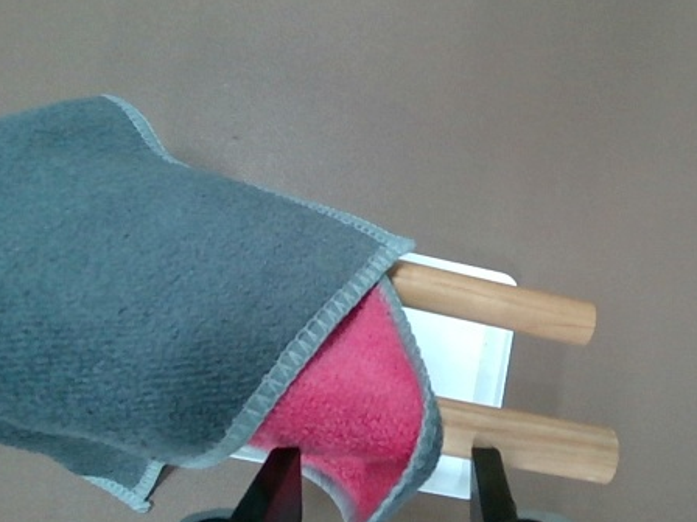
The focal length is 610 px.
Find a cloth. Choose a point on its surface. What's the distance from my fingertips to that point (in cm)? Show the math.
Where the fingertips would meet: pixel (383, 479), depth: about 16.4 cm
Cloth: pixel (125, 300), depth: about 13.5 cm
Forward = object depth - fingertip depth = 13.5 - 16.4 = -2.9 cm
Right of the fingertips: about -5.6 cm
Down from the fingertips: about -5.1 cm
Distance = sqrt(forward^2 + right^2 + down^2) = sqrt((-2.9)^2 + (-5.6)^2 + (-5.1)^2) = 8.1 cm
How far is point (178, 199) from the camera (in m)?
0.150
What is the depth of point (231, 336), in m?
0.136
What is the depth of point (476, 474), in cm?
14.6
